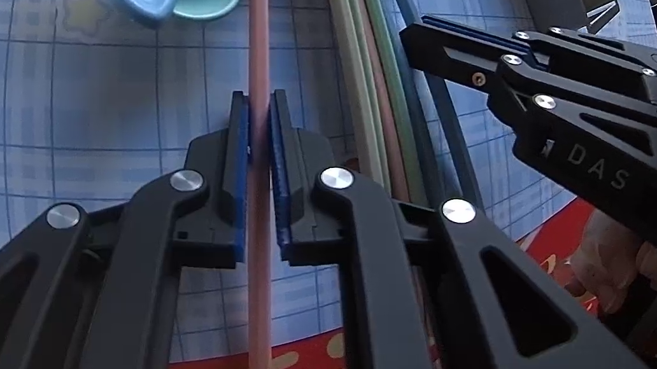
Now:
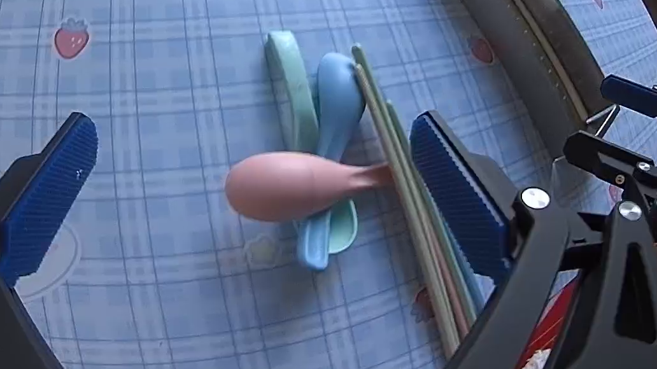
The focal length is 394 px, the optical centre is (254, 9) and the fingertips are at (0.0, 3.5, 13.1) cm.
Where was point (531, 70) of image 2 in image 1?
out of view
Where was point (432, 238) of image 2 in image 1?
[368, 40]
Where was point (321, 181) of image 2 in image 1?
out of view
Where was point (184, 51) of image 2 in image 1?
out of view
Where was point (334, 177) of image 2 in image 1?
out of view
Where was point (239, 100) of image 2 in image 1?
out of view
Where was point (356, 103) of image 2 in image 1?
out of view
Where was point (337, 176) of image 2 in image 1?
out of view
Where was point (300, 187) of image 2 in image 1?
out of view
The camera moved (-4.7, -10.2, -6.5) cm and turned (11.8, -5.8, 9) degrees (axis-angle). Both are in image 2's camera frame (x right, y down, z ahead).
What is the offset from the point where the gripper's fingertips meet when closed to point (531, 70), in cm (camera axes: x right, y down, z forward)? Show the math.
In image 1: out of view, so can't triangulate
Estimated depth ≈ 26.4 cm
Right of the camera ≈ 22.9 cm
Down from the camera ≈ 5.1 cm
Offset = (right, down, depth) − fingertips = (22.9, 5.1, 26.4) − (0.0, 3.5, 13.1) = (22.9, 1.6, 13.3) cm
Between the fingers? no
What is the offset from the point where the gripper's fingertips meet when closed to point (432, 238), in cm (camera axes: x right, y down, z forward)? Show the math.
In image 1: (368, 40)
Lens distortion: too large to triangulate
Estimated depth ≈ 19.0 cm
Right of the camera ≈ 10.7 cm
Down from the camera ≈ 13.8 cm
Offset = (right, down, depth) − fingertips = (10.7, 13.8, 19.0) − (0.0, 3.5, 13.1) = (10.7, 10.3, 5.9) cm
Between the fingers? no
